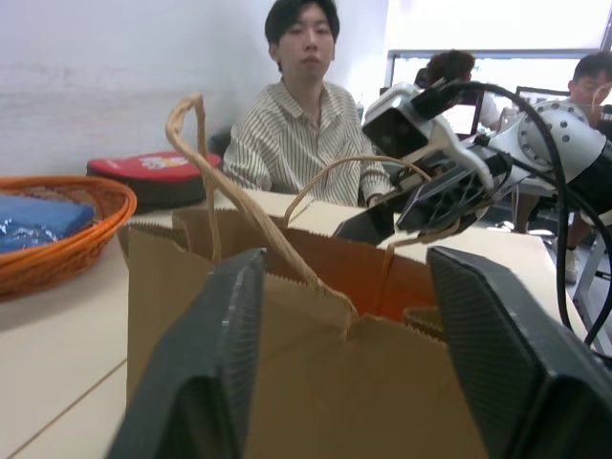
checking depth order, the spot at (460, 367) or the spot at (268, 120) nearer the camera?
the spot at (460, 367)
What is the distance between the camera and the spot at (43, 121) in centimeters?
70.6 cm
Between the spot at (579, 192) and the spot at (43, 121), how far is it in centimeters?
84.9 cm
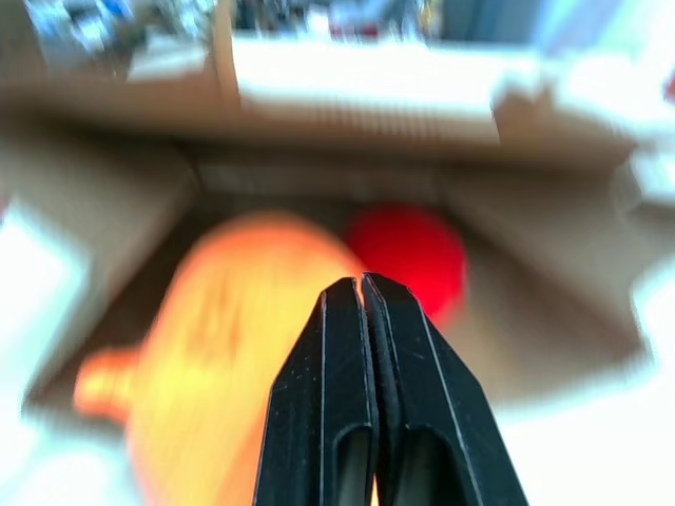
checking depth order, the spot at (440, 389) or the spot at (165, 412) nearer the camera?
the spot at (440, 389)
What is the distance between the camera and the spot at (191, 303) in centimeters?
13.0 cm
Between the spot at (276, 405) and the spot at (191, 303), how far is it in centimeters?
7.9 cm
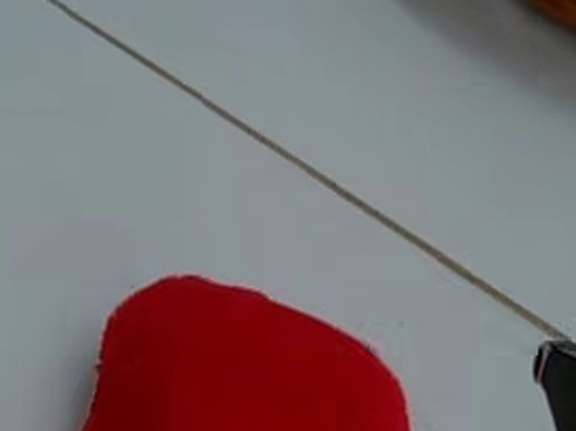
checking depth order, the spot at (316, 194) or the spot at (76, 223) nearer the camera?
the spot at (76, 223)
What is the distance between the camera and the spot at (198, 146) in centimeters?
22.7 cm
Between the spot at (76, 223) and the spot at (167, 343), how far is it in centimeters?
6.5 cm
